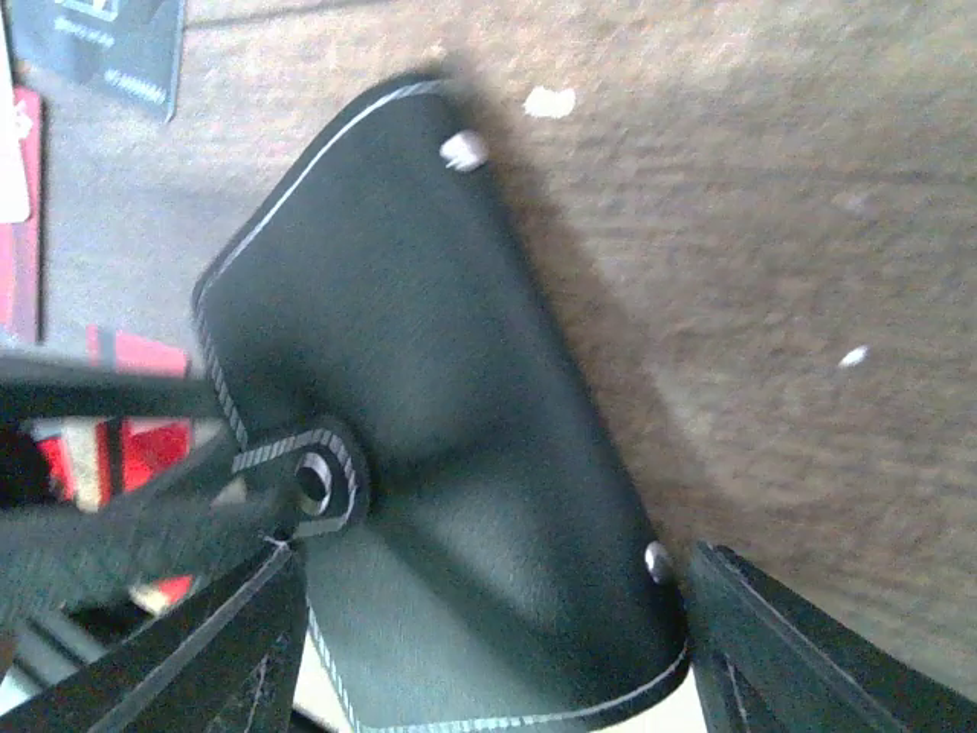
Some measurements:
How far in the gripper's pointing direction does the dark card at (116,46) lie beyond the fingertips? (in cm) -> That'd be 10.7 centimetres.
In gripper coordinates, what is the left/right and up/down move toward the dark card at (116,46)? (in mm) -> You'd move 102 millimetres to the left and 82 millimetres up.
